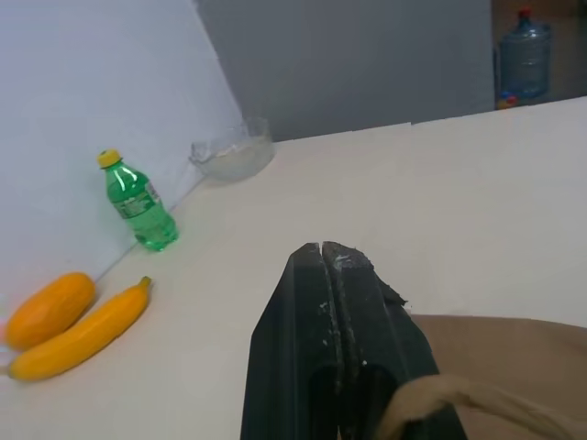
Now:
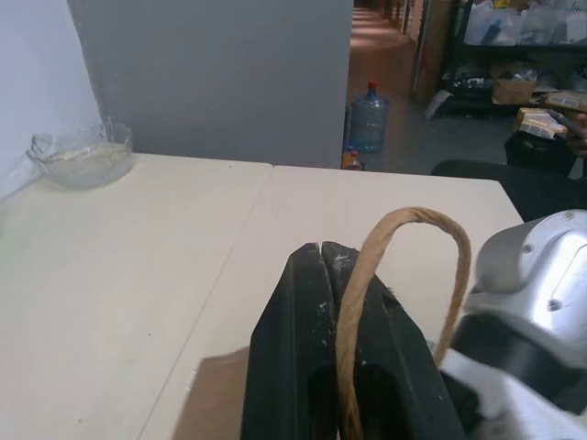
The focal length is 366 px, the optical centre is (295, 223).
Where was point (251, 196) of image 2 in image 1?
[392, 160]
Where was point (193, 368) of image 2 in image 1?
hidden
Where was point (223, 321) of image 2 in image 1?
hidden
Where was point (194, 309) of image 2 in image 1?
hidden
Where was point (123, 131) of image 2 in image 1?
[261, 123]
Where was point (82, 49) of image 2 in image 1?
[218, 58]
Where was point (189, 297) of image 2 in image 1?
hidden
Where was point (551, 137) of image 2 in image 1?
out of view
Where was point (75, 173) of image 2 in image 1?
[228, 169]
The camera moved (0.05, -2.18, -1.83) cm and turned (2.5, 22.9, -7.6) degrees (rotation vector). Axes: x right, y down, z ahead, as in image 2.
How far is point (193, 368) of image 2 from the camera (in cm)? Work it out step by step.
Same point in image 1: hidden, so can't triangulate
Depth ≈ 32.5 cm
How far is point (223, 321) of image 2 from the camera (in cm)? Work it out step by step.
Same point in image 1: hidden, so can't triangulate
Depth ≈ 36.9 cm
